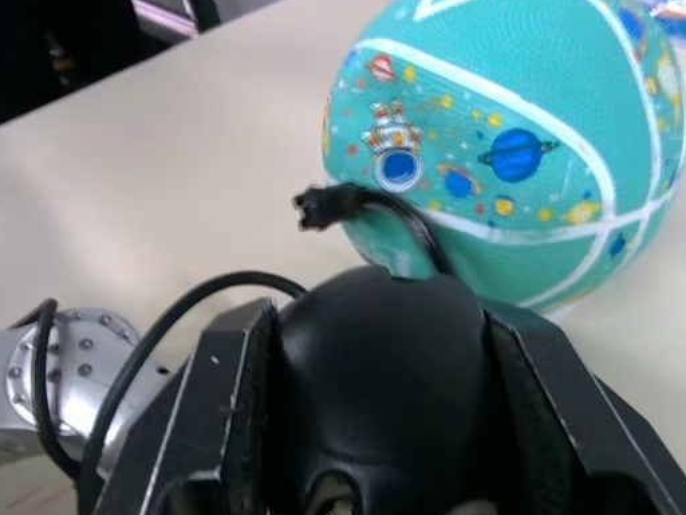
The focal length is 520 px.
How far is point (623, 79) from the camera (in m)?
0.186
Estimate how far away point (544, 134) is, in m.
0.190
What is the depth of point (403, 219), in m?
0.221
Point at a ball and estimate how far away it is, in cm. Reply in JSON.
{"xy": [511, 98], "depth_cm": 19.0}
